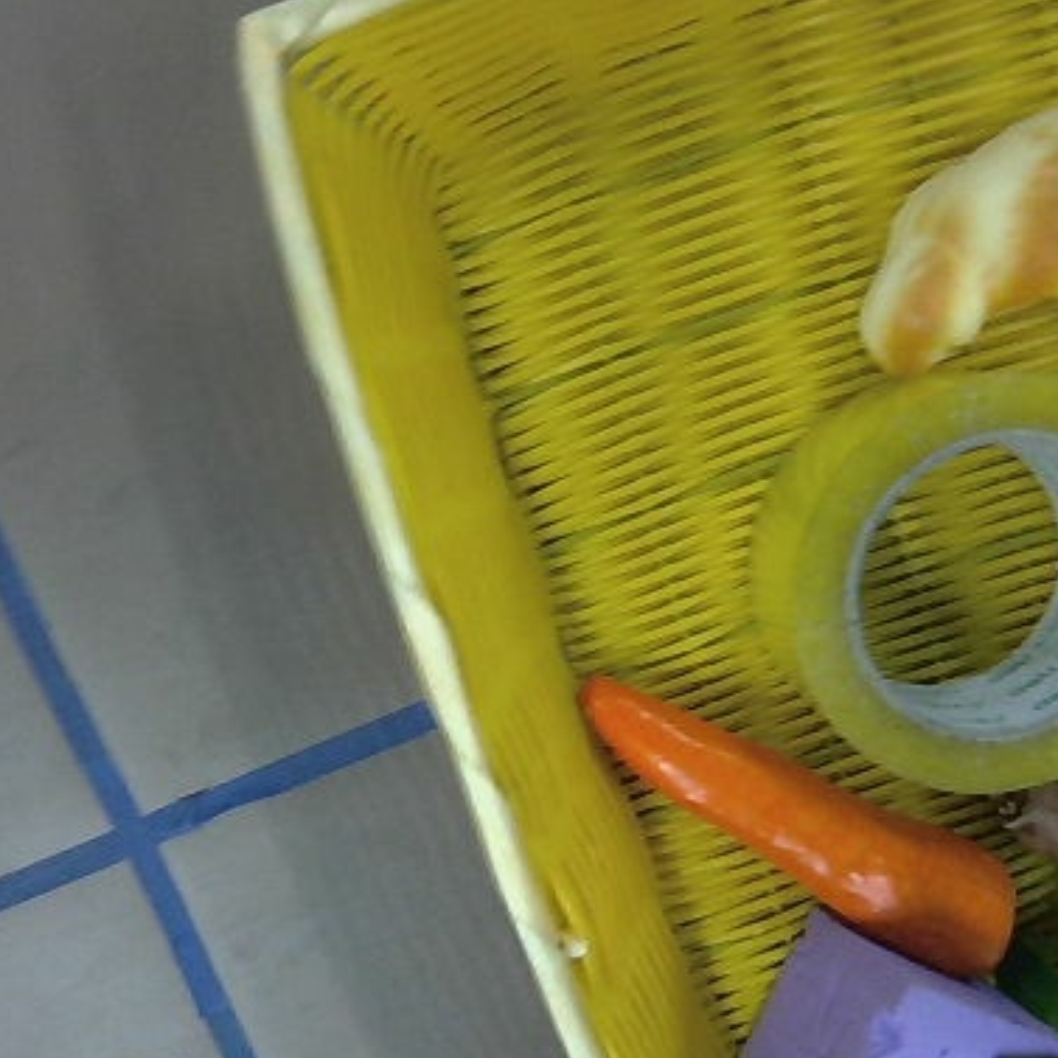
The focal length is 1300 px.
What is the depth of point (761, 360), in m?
0.373
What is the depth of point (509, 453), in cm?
37.4
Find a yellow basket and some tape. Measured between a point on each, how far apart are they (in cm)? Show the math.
Yellow basket: at (585, 186), depth ≈ 36.0 cm
Tape: at (1017, 725), depth ≈ 34.8 cm
Gap across the image ≈ 18.7 cm
Depth gap = 36.0 - 34.8 = 1.2 cm
Straight-line distance = sqrt(gap across the image^2 + depth gap^2) = sqrt(18.7^2 + 1.2^2) = 18.7 cm
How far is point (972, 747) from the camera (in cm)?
34.7
